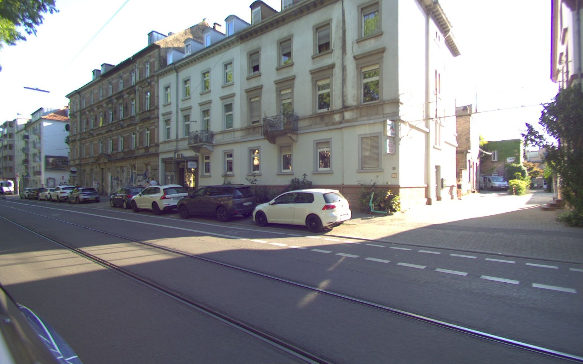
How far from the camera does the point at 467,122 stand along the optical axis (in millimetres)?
33776

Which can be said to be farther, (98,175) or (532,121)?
(98,175)

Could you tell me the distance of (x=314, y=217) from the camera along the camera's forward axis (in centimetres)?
1059

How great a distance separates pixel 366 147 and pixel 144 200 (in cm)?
1305

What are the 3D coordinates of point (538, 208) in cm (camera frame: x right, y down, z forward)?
(1310, 140, 1580)

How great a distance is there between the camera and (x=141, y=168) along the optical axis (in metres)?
32.1

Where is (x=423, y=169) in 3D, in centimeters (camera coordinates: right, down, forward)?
(808, -66, 1799)

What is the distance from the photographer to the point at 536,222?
10.9 m

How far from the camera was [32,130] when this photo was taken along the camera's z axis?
213 feet

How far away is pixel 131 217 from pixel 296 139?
33.7ft

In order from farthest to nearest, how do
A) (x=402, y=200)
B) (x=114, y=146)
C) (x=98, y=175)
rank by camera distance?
(x=98, y=175) > (x=114, y=146) > (x=402, y=200)

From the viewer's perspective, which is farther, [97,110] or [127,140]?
[97,110]

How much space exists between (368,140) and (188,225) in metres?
9.95

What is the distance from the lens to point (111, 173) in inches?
1483

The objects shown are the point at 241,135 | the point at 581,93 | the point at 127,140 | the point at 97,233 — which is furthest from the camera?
the point at 127,140

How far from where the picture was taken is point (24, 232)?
9.89m

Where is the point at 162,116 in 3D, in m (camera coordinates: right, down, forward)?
(-12.17, -6.15, 29.64)

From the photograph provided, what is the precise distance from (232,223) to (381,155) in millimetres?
8157

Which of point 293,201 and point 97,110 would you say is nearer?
point 293,201

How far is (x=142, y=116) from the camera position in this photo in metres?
32.2

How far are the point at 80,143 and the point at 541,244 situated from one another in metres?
53.0

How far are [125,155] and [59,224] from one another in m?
25.7

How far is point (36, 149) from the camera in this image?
5932 centimetres
